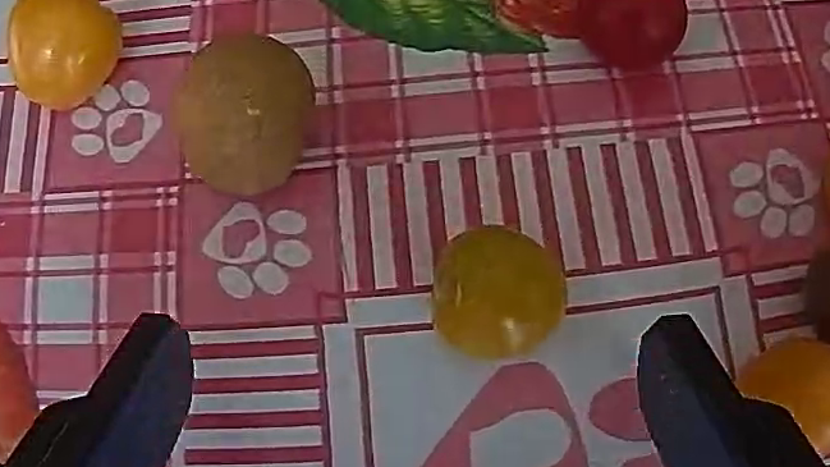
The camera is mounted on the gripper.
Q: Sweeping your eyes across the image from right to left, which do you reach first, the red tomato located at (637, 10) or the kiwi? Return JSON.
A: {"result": "the red tomato"}
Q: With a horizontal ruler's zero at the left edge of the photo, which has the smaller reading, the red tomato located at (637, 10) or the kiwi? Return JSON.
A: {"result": "the kiwi"}
